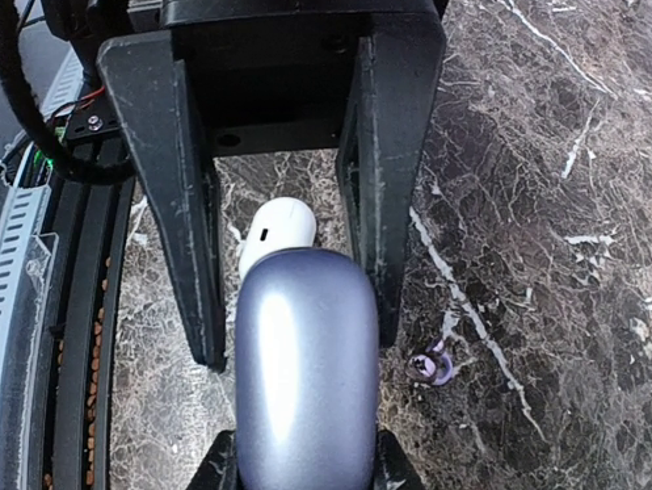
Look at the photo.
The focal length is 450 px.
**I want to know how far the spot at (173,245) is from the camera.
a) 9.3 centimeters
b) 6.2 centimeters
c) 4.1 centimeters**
a

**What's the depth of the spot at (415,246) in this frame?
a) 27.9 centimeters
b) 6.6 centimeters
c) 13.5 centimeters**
a

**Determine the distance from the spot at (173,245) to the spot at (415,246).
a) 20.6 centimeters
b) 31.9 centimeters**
a

